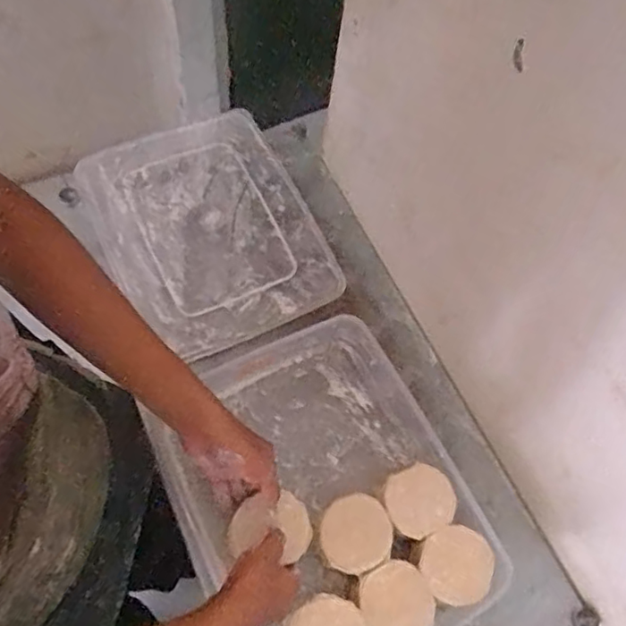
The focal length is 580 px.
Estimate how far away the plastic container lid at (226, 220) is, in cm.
82.1
